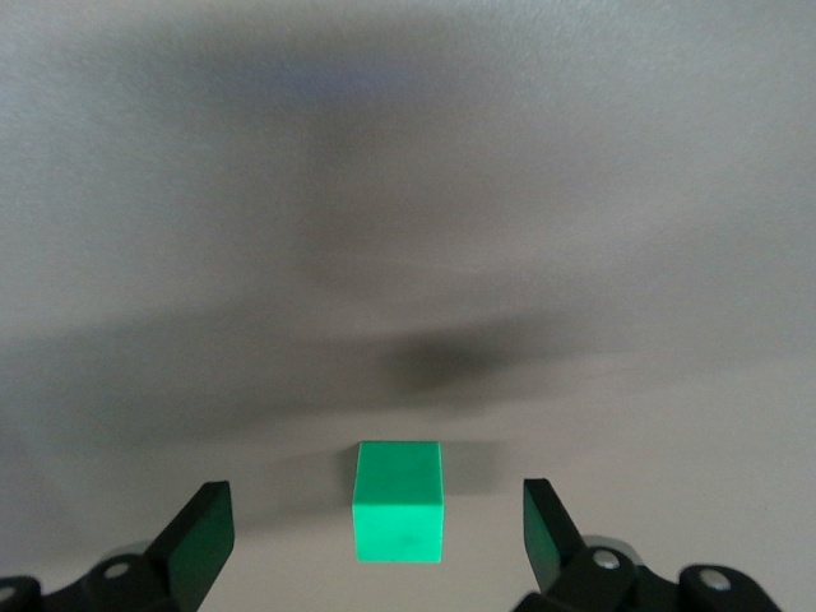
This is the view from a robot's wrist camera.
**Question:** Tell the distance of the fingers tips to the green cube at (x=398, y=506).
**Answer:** 3.7 centimeters

